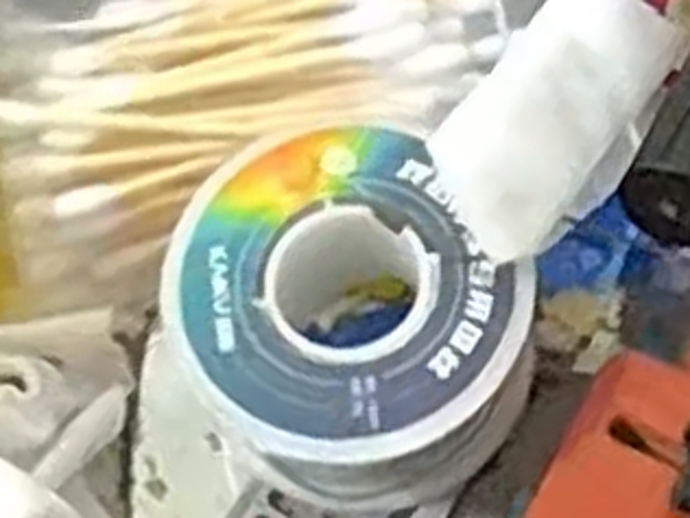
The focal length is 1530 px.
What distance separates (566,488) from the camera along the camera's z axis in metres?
0.228

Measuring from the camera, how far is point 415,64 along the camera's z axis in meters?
0.240

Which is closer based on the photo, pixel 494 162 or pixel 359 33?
pixel 494 162

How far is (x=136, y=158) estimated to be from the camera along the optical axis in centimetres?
24.6

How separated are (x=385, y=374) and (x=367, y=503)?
0.033m

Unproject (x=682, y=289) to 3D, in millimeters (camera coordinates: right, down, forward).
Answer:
(58, 5, 258)

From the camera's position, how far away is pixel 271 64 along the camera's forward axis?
0.245m

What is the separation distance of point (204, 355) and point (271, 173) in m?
0.030

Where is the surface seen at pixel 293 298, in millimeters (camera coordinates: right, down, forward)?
(-8, 6, 229)

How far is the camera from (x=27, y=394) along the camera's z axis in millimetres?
241

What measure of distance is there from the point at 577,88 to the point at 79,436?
0.096 meters

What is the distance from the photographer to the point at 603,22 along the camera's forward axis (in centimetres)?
23.3

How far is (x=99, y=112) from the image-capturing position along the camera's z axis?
0.250 m

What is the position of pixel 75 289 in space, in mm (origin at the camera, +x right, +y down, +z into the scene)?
(-44, 5, 258)

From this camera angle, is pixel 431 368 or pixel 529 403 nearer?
pixel 431 368

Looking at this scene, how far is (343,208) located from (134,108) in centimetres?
4.1

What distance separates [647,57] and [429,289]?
0.052 m

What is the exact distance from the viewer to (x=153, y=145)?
0.810 feet

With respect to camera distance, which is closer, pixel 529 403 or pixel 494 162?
pixel 494 162

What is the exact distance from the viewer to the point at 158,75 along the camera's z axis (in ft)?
0.809

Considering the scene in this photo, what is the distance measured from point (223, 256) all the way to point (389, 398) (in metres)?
0.034
